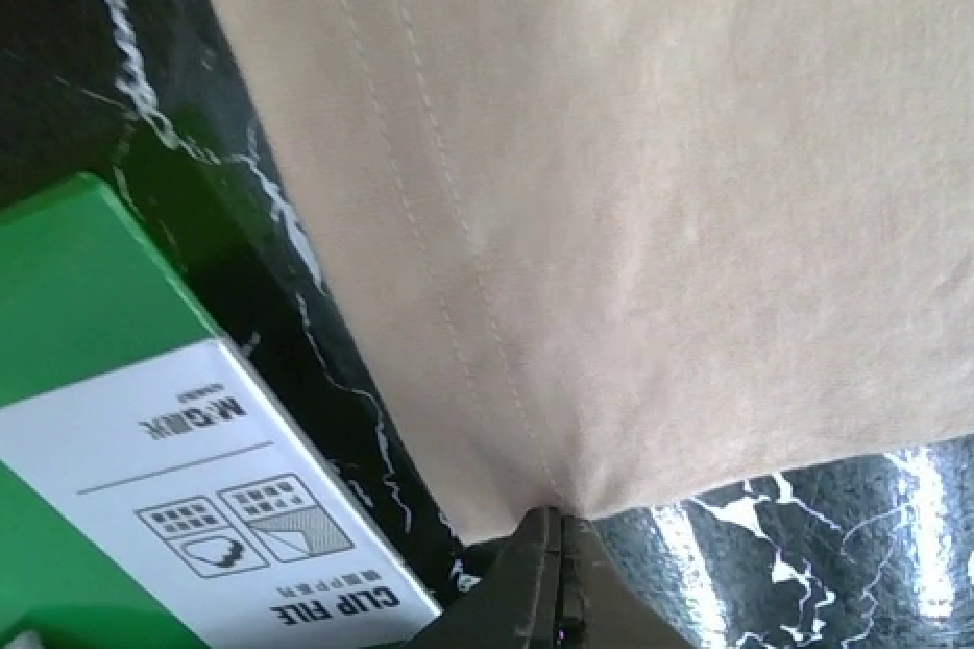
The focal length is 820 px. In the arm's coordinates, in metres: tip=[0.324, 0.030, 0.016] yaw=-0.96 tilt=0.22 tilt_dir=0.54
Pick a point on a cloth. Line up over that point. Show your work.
Cloth: at (699, 205)
Going straight down, the gripper lands at: (564, 531)
Offset right in the image ≈ 0.019 m
Offset up in the image ≈ 0.062 m
Image right, in the arm's axes = (cos(yaw), sin(yaw)) = (cos(-0.96), sin(-0.96)) = (0.574, -0.819)
Image up, in the arm's axes = (-sin(yaw), cos(yaw)) = (0.819, 0.574)
Move = offset right × image right + offset up × image up = 0.019 × (0.574, -0.819) + 0.062 × (0.819, 0.574) = (0.062, 0.020) m
Goal = tip + move = (0.324, 0.030) + (0.062, 0.020) = (0.386, 0.050) m
Distance to move = √(0.062² + 0.020²) = 0.065 m
Lined up to begin with (within 0.02 m)? 0.065 ≥ 0.02, so no
